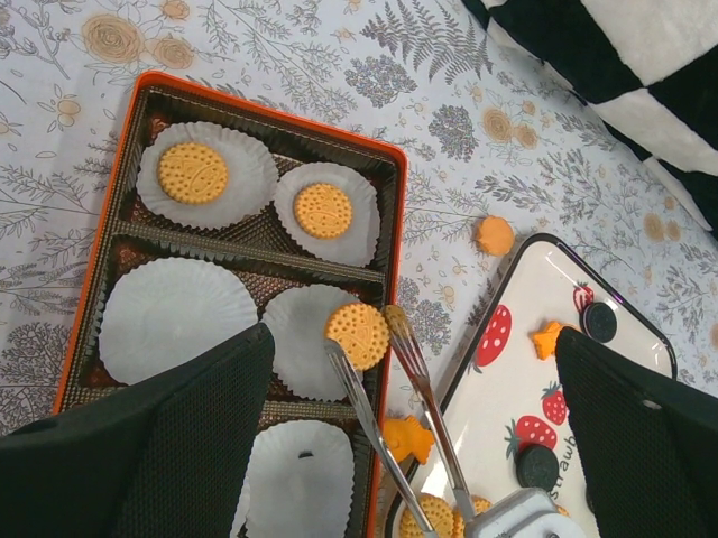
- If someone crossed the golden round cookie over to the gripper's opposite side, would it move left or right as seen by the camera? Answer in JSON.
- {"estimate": "right"}
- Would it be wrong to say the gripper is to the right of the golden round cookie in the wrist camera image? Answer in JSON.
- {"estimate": "no"}
